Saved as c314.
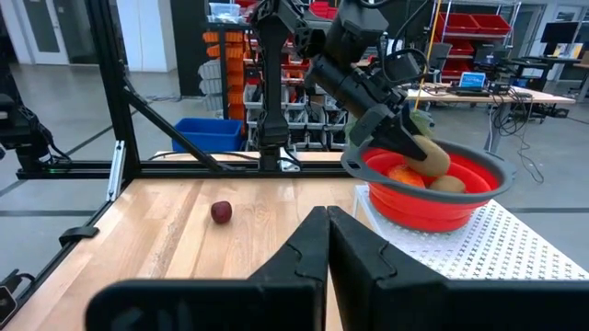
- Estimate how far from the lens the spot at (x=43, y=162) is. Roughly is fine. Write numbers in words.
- Seventy-six centimetres.
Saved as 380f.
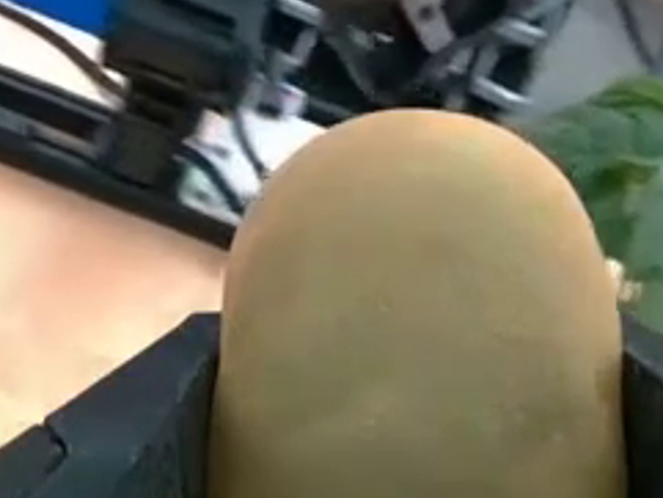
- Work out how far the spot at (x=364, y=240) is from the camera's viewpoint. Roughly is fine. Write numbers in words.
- Nine centimetres.
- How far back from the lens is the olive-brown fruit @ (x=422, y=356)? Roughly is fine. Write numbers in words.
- Eight centimetres.
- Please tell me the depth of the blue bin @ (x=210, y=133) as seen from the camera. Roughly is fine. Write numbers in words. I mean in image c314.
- Two hundred sixty centimetres.
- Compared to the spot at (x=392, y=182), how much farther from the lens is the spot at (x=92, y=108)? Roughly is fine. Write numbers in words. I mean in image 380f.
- Forty-nine centimetres.
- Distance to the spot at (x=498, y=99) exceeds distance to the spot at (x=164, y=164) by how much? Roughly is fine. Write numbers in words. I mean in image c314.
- One hundred fifty-four centimetres.
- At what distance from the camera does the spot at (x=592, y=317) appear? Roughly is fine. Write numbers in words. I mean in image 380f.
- Nine centimetres.
